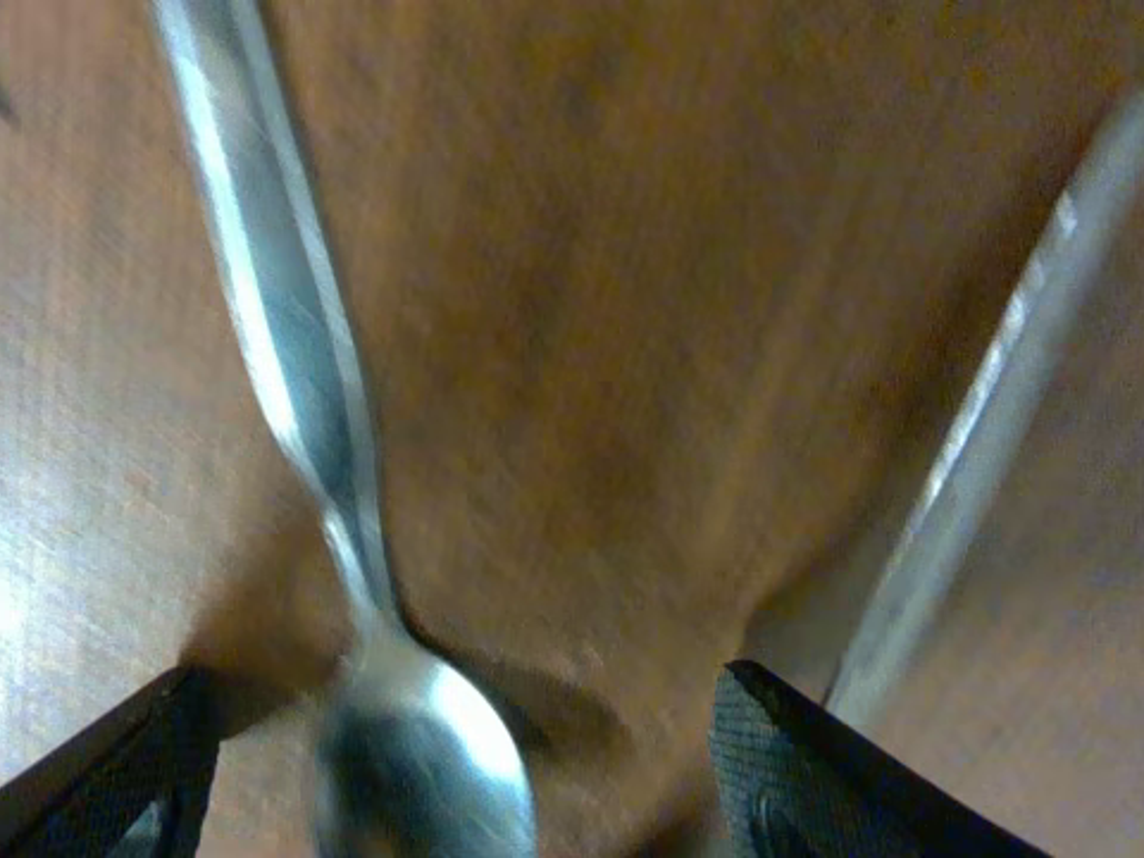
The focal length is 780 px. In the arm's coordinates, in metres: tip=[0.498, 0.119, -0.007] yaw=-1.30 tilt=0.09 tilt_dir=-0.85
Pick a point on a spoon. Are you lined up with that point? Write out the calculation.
Spoon: at (423, 790)
Spot straight below the gripper: (460, 688)
Offset right in the picture ≈ -0.006 m
Offset up in the picture ≈ -0.017 m
Picture right, in the arm's axes = (cos(yaw), sin(yaw)) = (cos(-1.30), sin(-1.30)) = (0.267, -0.964)
Picture up, in the arm's axes = (-sin(yaw), cos(yaw)) = (0.964, 0.267)
Move = offset right · picture right + offset up · picture up = -0.006 · (0.267, -0.964) + (-0.017) · (0.964, 0.267) = (-0.018, 0.001) m
New position = tip + move = (0.498, 0.119) + (-0.018, 0.001) = (0.480, 0.120) m
Length of the move = √((-0.018)² + 0.001²) = 0.018 m
Lined up (within 0.02 m)? 0.018 < 0.02, so yes
